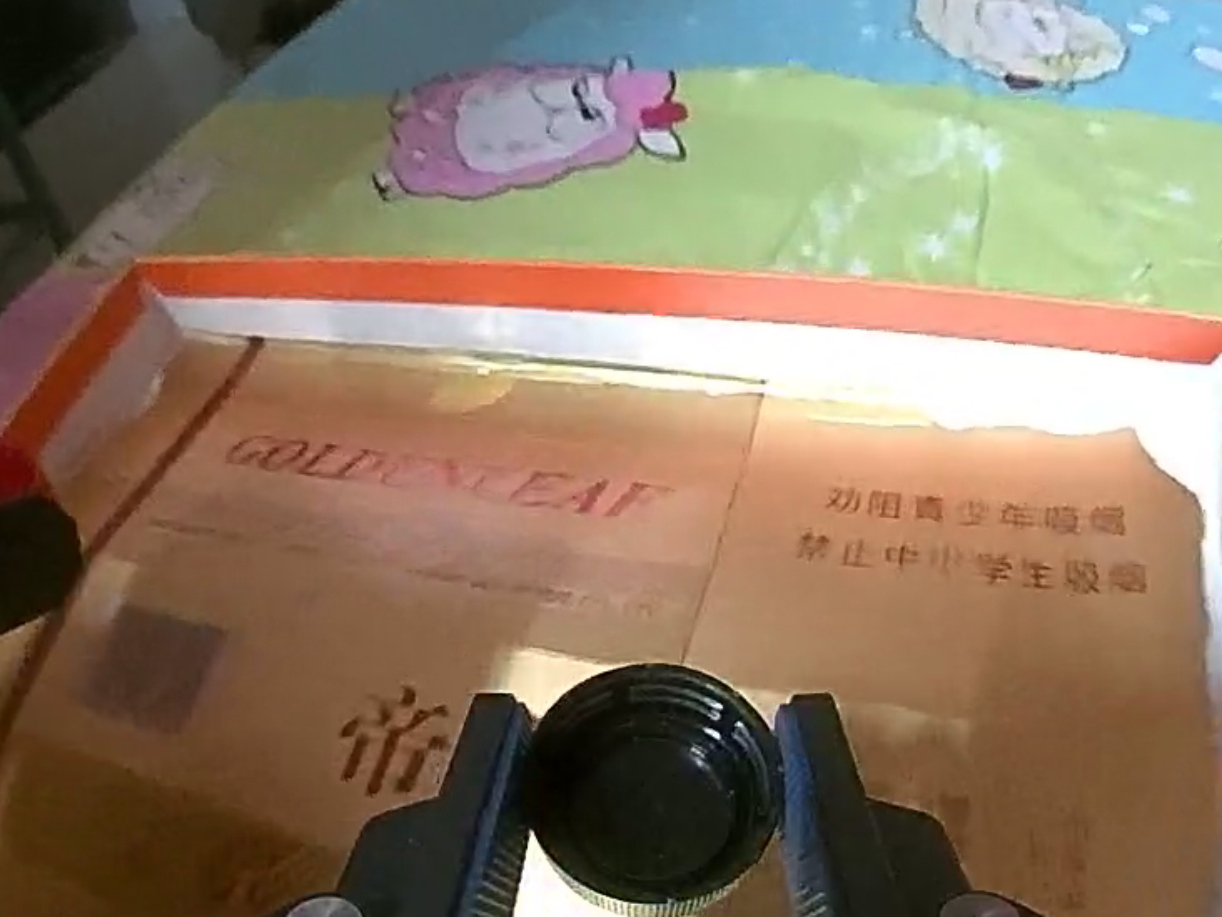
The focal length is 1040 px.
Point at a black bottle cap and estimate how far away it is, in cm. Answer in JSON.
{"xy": [646, 772], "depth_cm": 11.2}
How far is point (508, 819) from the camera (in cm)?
9.4
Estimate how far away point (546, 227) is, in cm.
31.2
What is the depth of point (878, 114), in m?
0.328
